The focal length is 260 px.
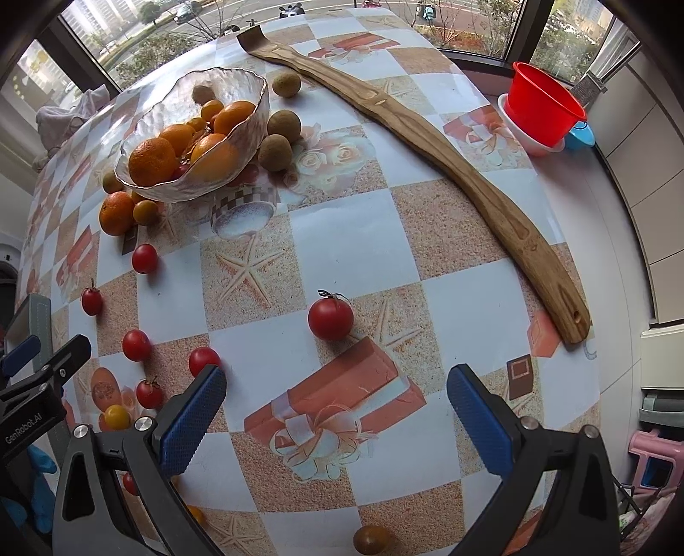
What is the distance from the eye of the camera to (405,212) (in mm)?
154

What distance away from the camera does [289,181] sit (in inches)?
6.51

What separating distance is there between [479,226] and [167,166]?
0.211m

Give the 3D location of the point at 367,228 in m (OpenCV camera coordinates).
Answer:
(0.019, -0.038, 0.154)

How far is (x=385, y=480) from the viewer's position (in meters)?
0.124

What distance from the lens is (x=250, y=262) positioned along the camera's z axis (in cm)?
15.6

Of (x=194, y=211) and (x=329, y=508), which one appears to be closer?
(x=329, y=508)

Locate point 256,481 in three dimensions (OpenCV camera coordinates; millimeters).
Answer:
(-50, 120, 129)

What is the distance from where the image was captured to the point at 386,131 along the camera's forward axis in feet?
0.549

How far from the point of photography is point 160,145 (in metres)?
0.126

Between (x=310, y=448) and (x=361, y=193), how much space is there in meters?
0.158

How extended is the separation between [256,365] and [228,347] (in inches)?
0.85

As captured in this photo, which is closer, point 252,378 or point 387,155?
point 252,378

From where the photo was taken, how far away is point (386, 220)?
0.154m

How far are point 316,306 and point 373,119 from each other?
152 millimetres

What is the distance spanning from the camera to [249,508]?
0.410 feet
